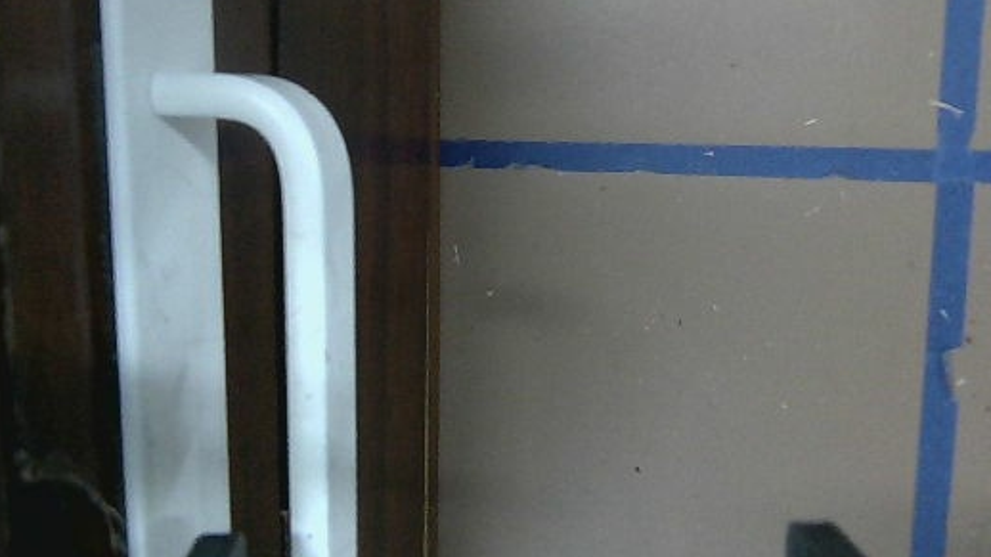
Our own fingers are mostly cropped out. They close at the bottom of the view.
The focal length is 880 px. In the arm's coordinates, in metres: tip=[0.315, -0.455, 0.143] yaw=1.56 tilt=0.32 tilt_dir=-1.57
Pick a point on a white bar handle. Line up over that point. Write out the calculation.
White bar handle: pixel (161, 83)
Spot straight below the gripper: (618, 355)
Offset right in the picture ≈ -0.053 m
Offset up in the picture ≈ 0.084 m
Picture right, in the arm's axes = (cos(yaw), sin(yaw)) = (cos(1.56), sin(1.56)) = (0.011, 1.000)
Picture up, in the arm's axes = (-sin(yaw), cos(yaw)) = (-1.000, 0.011)
Move = offset right * picture right + offset up * picture up = -0.053 * (0.011, 1.000) + 0.084 * (-1.000, 0.011) = (-0.085, -0.052) m
Target = tip + move = (0.315, -0.455) + (-0.085, -0.052) = (0.230, -0.507) m
Distance to move = sqrt((-0.085)^2 + (-0.052)^2) = 0.100 m
Lined up before moving (within 0.02 m)? 0.100 >= 0.02, so no
